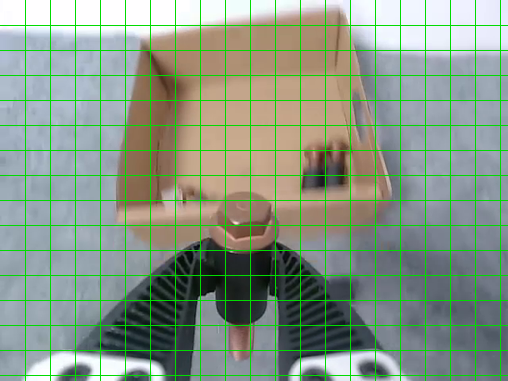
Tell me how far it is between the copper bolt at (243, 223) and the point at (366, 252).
about 21.3 cm

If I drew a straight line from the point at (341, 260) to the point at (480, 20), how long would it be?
about 26.5 cm

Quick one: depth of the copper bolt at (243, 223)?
about 10.6 cm

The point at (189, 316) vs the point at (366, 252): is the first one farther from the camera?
no

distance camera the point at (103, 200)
about 34.9 cm

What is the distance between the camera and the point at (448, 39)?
about 36.5 cm

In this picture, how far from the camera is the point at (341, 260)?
about 29.4 cm

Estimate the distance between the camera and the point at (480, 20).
about 34.0 cm

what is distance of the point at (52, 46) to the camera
about 47.8 cm

